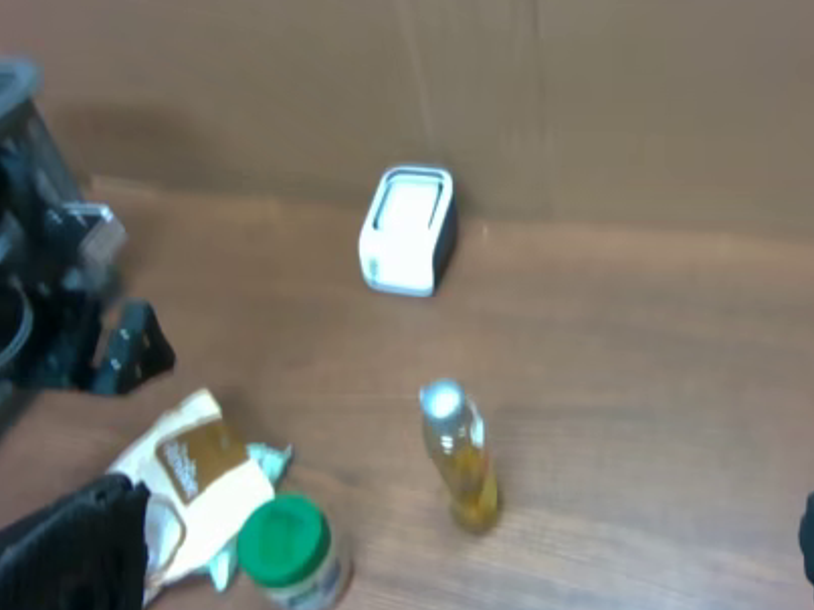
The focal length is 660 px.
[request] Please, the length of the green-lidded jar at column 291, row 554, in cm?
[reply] 9.7cm end to end.
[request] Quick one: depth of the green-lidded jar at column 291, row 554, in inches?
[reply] 18.7in or so.
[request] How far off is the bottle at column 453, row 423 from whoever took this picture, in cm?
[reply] The depth is 45.4cm.
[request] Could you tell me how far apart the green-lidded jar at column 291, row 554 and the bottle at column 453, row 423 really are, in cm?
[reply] 15.7cm
